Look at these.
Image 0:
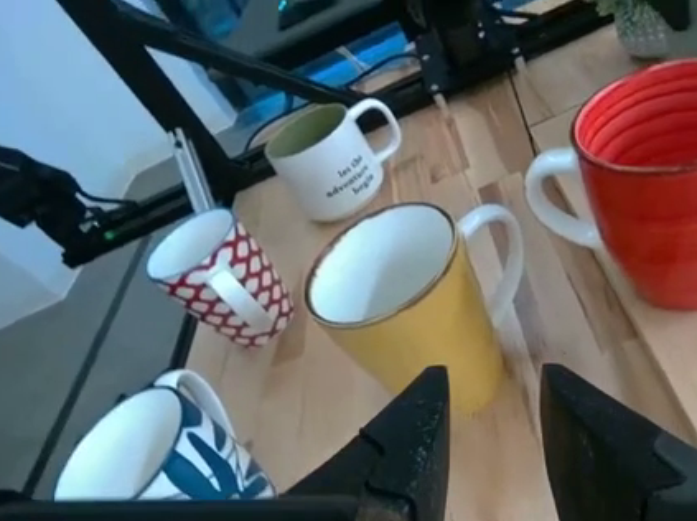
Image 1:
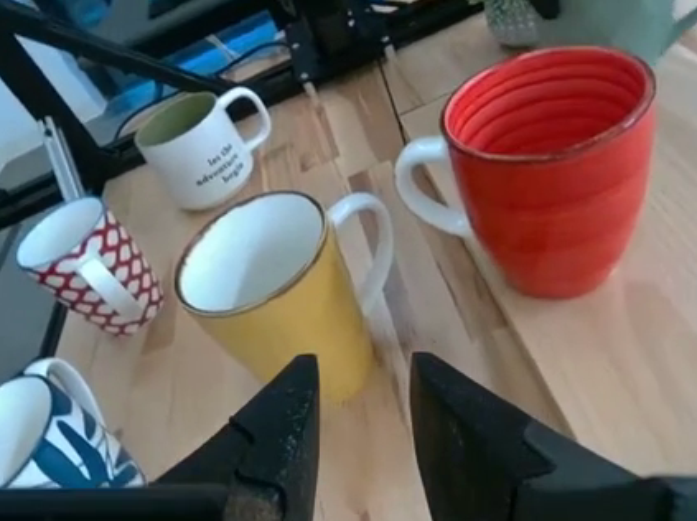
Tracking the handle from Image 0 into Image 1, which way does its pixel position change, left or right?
left
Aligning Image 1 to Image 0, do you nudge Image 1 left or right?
right
